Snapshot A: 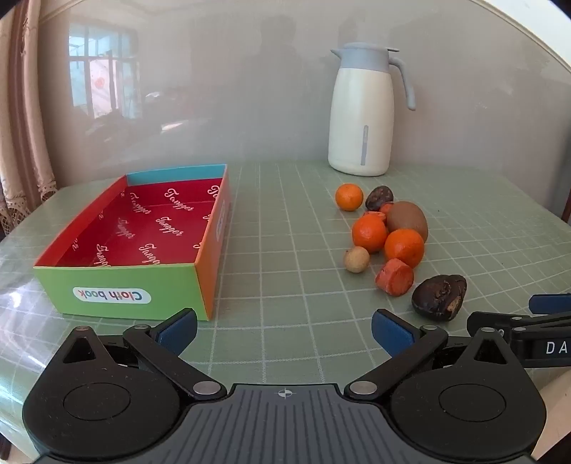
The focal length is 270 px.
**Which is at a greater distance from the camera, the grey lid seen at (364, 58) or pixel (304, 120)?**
pixel (304, 120)

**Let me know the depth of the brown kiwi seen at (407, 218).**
27.2 centimeters

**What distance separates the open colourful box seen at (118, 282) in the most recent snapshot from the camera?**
16.9 centimeters

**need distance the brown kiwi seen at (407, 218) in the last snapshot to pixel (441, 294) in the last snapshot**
10.8 centimeters

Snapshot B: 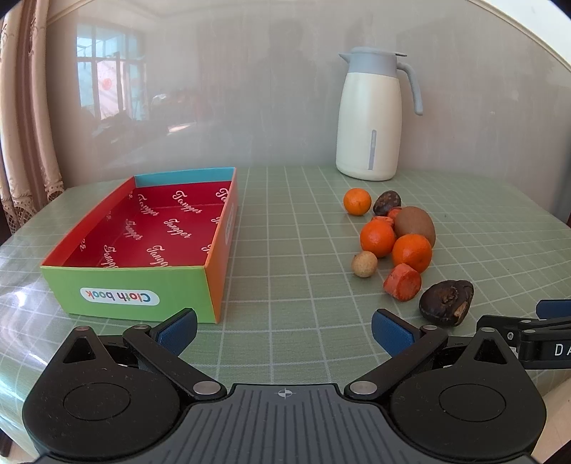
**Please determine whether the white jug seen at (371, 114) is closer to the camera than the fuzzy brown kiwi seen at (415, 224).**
no

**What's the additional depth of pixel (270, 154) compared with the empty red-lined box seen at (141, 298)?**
40.4 centimeters

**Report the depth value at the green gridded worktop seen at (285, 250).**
29.7 centimeters

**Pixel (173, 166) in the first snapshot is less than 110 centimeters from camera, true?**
yes

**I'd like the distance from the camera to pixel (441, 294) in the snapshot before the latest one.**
19.0 centimeters

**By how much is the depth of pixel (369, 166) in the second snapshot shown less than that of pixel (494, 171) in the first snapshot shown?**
14.6 centimeters

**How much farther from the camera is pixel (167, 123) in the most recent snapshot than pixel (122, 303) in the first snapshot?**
34.7 centimeters

